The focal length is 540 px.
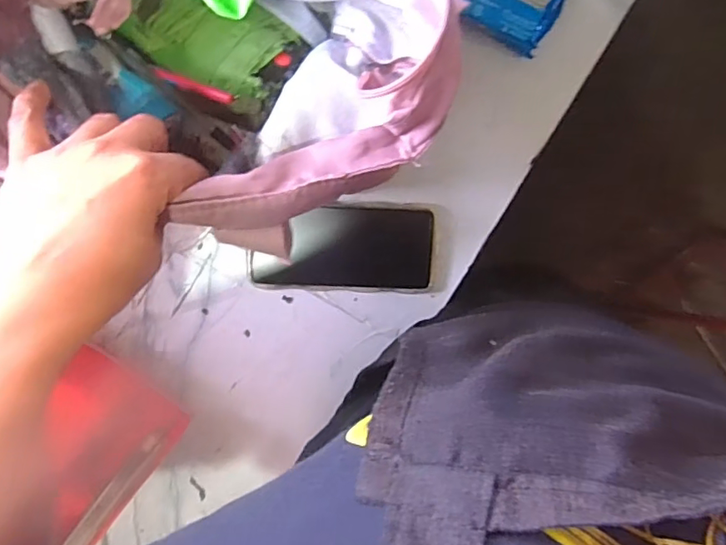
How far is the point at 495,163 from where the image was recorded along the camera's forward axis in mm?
505

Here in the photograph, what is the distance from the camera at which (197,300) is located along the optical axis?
0.507 metres

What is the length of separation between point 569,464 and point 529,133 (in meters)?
0.382

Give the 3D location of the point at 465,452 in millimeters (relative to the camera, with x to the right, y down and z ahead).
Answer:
(32, 57, 179)

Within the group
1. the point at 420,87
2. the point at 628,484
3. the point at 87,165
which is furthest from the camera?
the point at 420,87

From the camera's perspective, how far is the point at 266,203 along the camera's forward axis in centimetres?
27.6

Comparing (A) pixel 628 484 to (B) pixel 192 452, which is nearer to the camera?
(A) pixel 628 484

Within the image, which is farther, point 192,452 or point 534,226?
point 534,226

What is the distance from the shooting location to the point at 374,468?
0.179 meters

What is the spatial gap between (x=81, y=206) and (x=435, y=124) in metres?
0.176

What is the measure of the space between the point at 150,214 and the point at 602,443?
0.199 meters

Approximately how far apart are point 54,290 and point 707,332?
131.6 centimetres

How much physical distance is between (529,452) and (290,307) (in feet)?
1.170

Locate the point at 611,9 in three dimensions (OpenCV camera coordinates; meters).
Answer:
(0.218, -0.232, 0.483)

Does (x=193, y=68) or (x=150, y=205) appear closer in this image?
(x=150, y=205)

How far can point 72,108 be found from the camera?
0.280 meters

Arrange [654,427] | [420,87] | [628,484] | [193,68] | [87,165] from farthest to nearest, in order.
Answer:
[193,68], [420,87], [87,165], [654,427], [628,484]

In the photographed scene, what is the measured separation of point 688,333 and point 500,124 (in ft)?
3.295

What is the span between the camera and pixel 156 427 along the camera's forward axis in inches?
17.91

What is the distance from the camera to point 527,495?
16.5 cm

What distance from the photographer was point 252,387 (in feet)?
1.719

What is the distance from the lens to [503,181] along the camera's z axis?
0.508 m

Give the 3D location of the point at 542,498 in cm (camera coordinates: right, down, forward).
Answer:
(5.1, 6.5, 16.3)
